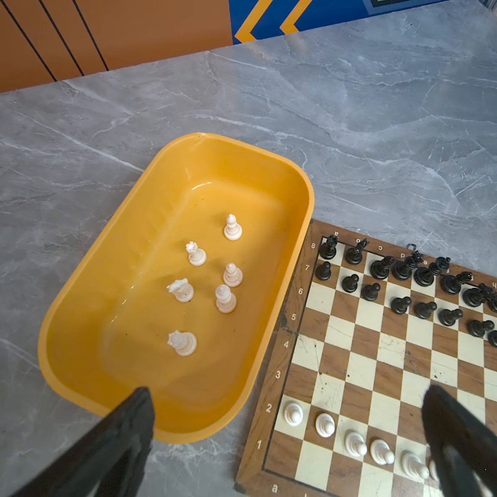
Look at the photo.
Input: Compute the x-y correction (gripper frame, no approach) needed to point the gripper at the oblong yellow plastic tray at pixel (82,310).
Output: Left 17.1 cm / down 6.4 cm
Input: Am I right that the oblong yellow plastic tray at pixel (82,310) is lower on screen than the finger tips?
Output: No
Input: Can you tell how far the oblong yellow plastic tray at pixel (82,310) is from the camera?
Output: 23.4 cm
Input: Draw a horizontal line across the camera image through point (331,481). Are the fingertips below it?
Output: No
